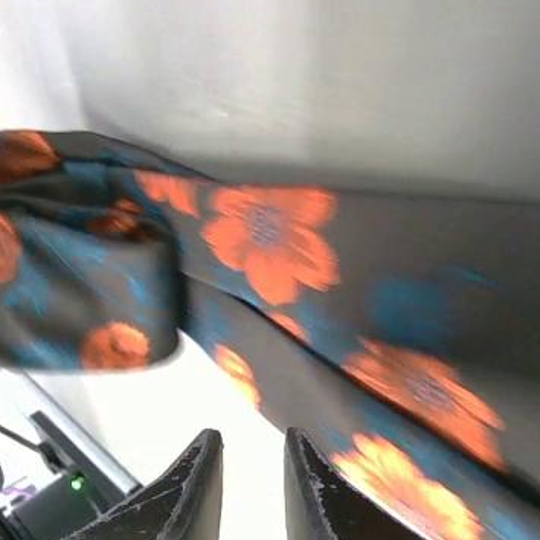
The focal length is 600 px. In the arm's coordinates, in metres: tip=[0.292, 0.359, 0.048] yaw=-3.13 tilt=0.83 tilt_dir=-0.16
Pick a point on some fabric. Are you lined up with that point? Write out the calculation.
Fabric: pixel (527, 376)
Spot straight below the gripper: (312, 396)
Offset right in the picture ≈ 0.048 m
Offset up in the picture ≈ 0.042 m
Picture right, in the arm's axes = (cos(yaw), sin(yaw)) = (cos(-3.13), sin(-3.13)) = (-1.000, -0.012)
Picture up, in the arm's axes = (-sin(yaw), cos(yaw)) = (0.012, -1.000)
Move = offset right × picture right + offset up × picture up = 0.048 × (-1.000, -0.012) + 0.042 × (0.012, -1.000) = (-0.047, -0.043) m
New position = tip + move = (0.292, 0.359) + (-0.047, -0.043) = (0.245, 0.316) m
Length of the move = √((-0.047)² + (-0.043)²) = 0.064 m
Lined up (within 0.02 m)? 0.064 ≥ 0.02, so no
